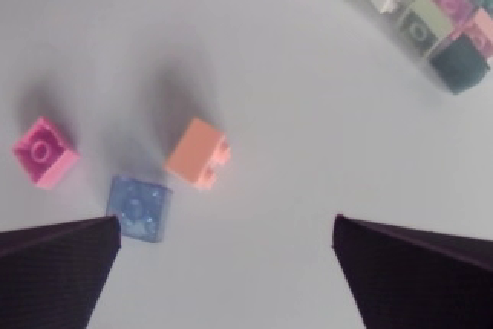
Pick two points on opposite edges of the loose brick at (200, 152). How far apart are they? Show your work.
Actual size ~ 3.1 cm
Edges: (185, 179), (216, 127)
Size in pixels = sqrt((216 - 185)**2 + (179 - 127)**2) = 61 px
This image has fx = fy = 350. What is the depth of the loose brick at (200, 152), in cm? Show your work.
Distance = focal length * actual size / size in pixels = 350 * 3.1 / 61 = 17.8 cm
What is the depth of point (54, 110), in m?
0.220
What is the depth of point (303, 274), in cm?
19.0
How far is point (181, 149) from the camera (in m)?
0.179
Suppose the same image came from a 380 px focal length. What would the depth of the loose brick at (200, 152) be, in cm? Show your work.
Distance = focal length * actual size / size in pixels = 380 * 3.1 / 61 = 19.3 cm
